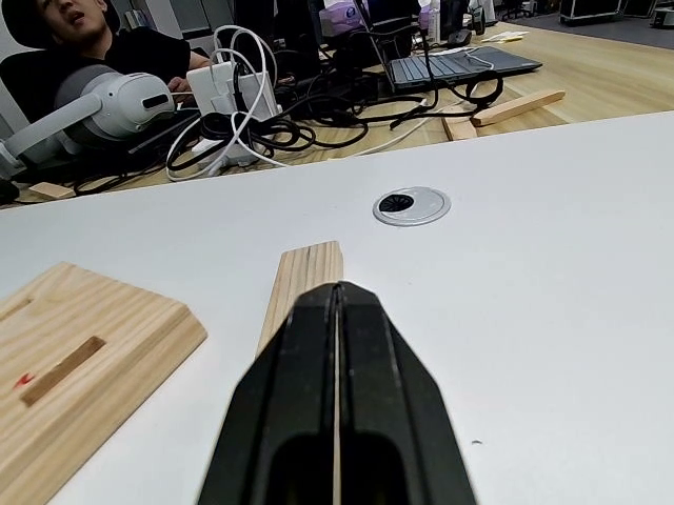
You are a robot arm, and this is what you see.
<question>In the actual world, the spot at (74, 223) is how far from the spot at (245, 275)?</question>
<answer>261 mm</answer>
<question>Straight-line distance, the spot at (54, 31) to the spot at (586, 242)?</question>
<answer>1387 mm</answer>
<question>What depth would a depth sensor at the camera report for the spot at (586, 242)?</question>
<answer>181 mm</answer>
